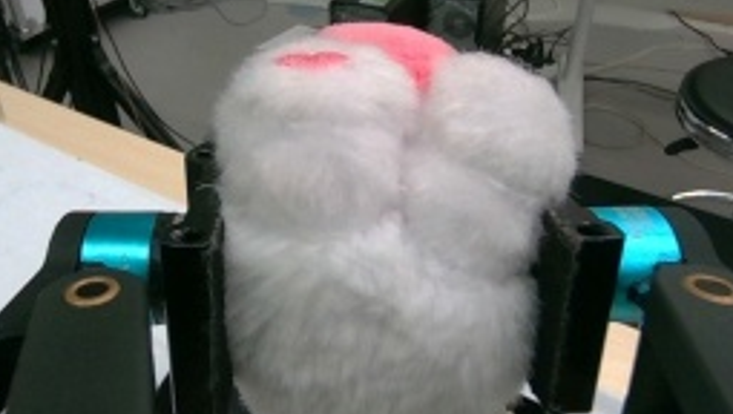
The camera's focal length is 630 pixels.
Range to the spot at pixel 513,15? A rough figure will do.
Around 220 cm.
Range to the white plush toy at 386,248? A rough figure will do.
Around 8 cm.
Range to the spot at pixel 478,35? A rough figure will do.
Around 170 cm.
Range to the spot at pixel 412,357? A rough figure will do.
Around 8 cm.
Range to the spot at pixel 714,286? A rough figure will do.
Around 8 cm.
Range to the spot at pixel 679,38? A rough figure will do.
Around 219 cm.
